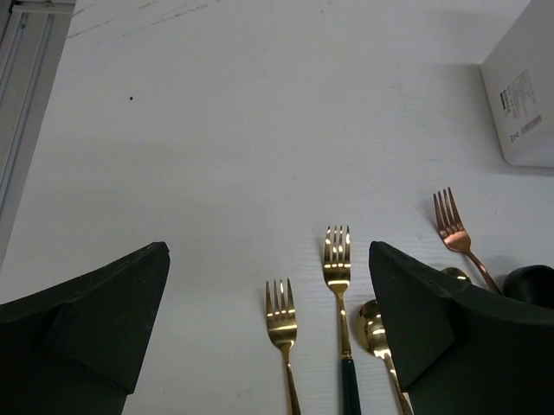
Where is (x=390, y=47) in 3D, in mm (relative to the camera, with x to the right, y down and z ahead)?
(135, -200, 407)

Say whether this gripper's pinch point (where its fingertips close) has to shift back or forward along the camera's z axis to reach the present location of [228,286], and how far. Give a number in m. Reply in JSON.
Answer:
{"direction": "forward", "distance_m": 0.139}

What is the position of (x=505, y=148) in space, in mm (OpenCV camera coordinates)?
(239, -68, 355)

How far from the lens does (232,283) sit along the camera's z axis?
28.9cm

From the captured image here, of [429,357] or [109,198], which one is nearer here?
[429,357]

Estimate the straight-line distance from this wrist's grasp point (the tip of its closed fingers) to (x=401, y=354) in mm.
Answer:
67

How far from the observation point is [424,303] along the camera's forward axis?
3.70 inches

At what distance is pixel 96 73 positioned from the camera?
14.10 inches

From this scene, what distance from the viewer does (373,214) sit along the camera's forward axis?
32.4cm

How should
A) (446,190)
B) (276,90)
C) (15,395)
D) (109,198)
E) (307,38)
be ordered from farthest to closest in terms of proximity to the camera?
(307,38), (276,90), (446,190), (109,198), (15,395)

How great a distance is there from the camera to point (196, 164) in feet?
1.076

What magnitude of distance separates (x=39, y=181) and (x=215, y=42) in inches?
9.29

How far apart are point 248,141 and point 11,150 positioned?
0.783 feet

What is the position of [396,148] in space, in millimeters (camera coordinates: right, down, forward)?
(122, -67, 354)

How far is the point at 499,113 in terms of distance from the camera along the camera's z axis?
366 millimetres

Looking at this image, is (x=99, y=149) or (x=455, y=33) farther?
(x=455, y=33)

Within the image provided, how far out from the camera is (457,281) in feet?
0.313

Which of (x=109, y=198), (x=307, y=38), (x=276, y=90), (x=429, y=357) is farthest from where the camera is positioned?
(x=307, y=38)

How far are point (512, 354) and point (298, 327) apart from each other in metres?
0.234

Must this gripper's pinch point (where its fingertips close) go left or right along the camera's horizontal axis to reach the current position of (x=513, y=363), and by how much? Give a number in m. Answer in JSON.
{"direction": "right", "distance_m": 0.047}

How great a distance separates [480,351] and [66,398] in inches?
3.74

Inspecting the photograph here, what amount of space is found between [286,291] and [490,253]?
0.650 ft

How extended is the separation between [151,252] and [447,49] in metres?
0.438

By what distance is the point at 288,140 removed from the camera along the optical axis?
347mm

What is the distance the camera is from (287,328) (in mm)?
275

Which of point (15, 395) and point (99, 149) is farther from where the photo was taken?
point (99, 149)

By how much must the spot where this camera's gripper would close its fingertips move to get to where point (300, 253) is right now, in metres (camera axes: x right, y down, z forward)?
(0.025, 0.021, 0.154)
